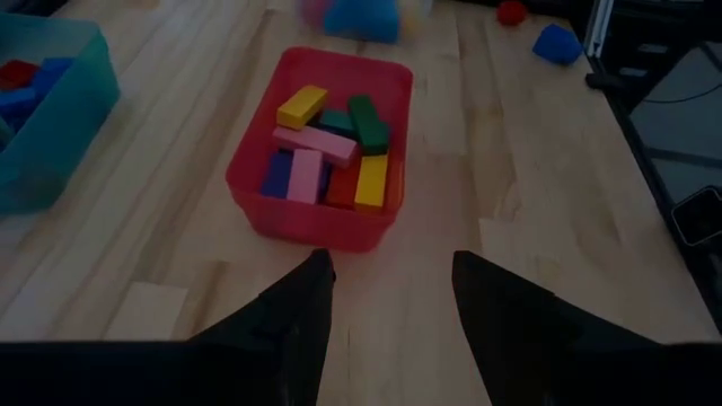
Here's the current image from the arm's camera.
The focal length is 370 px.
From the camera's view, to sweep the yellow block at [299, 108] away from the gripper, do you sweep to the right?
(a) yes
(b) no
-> b
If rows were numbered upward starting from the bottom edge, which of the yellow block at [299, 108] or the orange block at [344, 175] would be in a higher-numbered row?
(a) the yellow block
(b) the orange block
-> a
